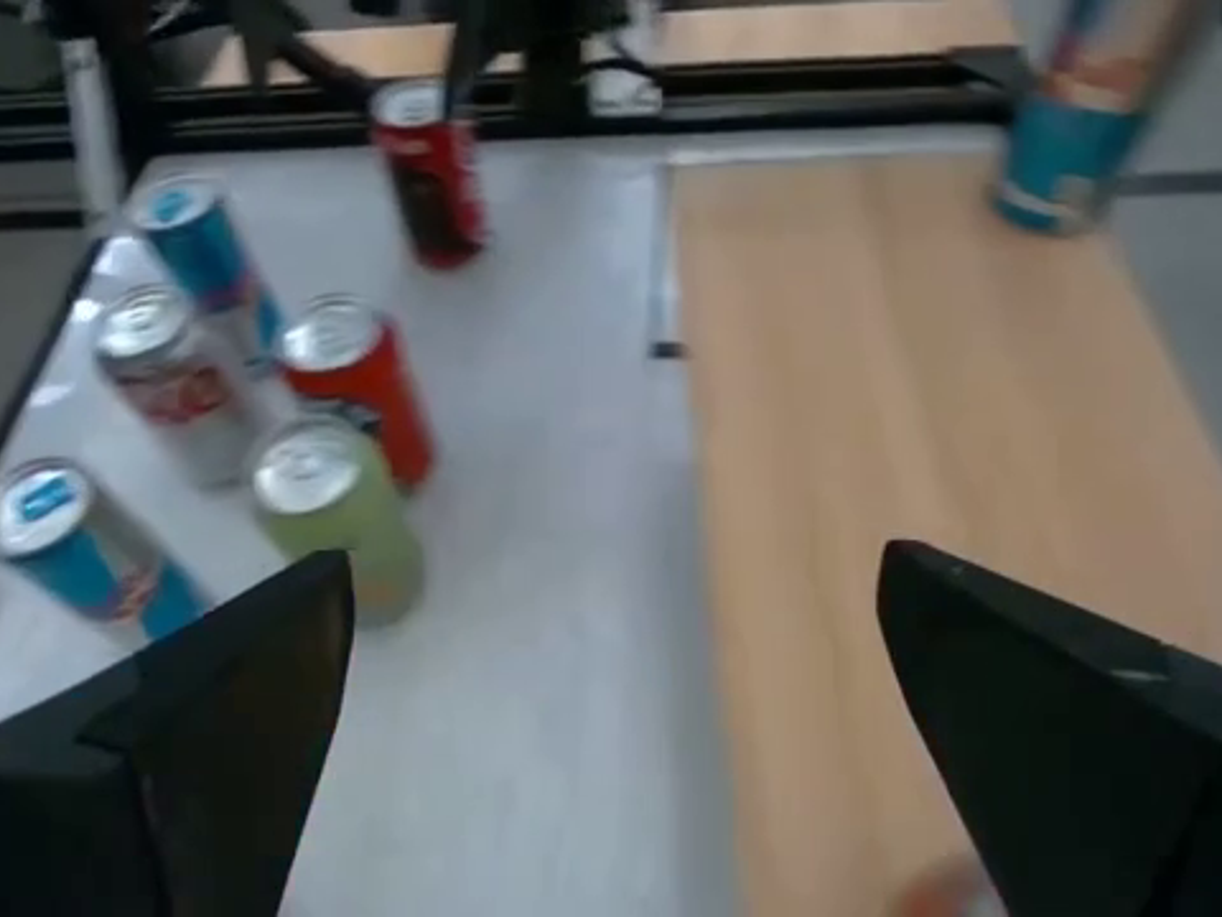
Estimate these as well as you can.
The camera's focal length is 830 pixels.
The red can at pixel (423, 141) sits 527 mm from the camera.
In the comparison between the blue can at pixel (67, 536) and the silver can at pixel (174, 370), the closer to the camera is the blue can.
The true width of the red can at pixel (423, 141) is 55 mm.
From the viewpoint of this photo, the green can at pixel (327, 497) is 370 mm away.
